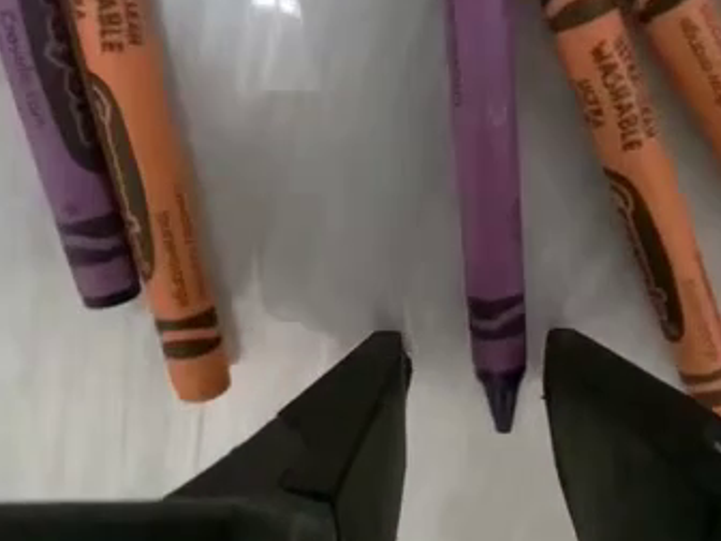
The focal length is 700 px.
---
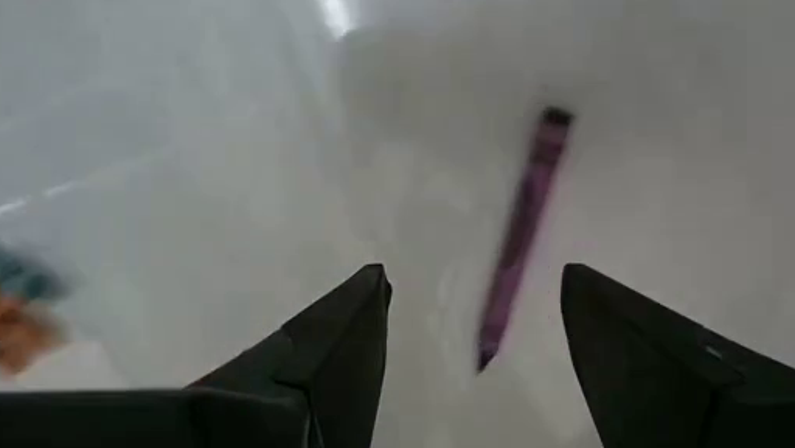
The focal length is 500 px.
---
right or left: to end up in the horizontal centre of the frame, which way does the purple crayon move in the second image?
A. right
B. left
B
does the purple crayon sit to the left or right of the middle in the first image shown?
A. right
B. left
A
